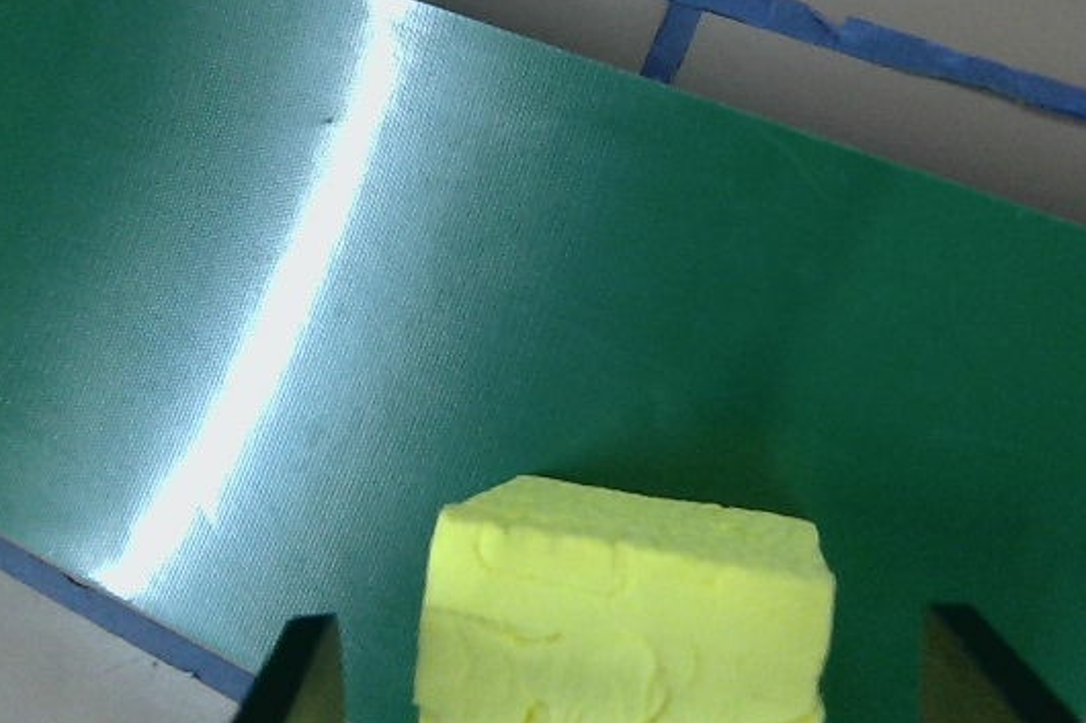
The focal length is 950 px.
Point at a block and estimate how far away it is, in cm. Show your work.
Pixel: (615, 635)
Edges: (421, 628), (830, 628)
Size in the image = 830 - 421 = 409 px
Real size ≈ 6.5 cm
Distance = focal length × real size / size in the image = 950 × 6.5 / 409 = 15.1 cm
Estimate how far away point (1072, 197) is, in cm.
23.6
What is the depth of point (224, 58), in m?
0.213
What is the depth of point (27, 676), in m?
0.309
